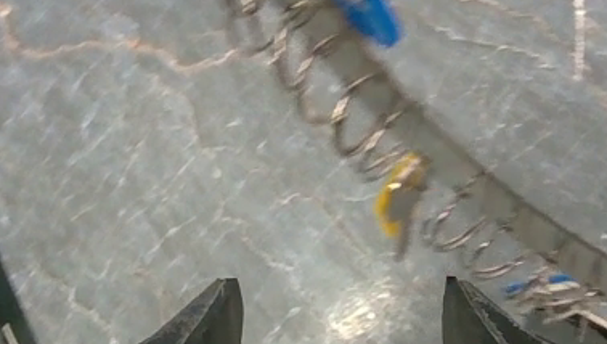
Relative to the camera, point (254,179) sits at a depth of 34.9cm.
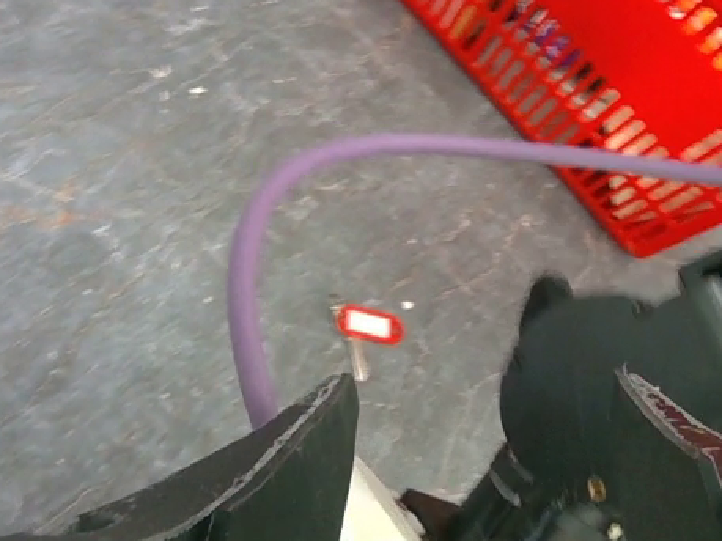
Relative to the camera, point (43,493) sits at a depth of 34.7cm.
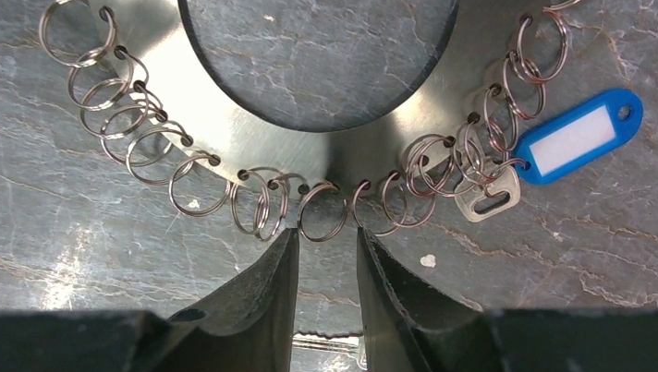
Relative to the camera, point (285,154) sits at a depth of 14.5cm.
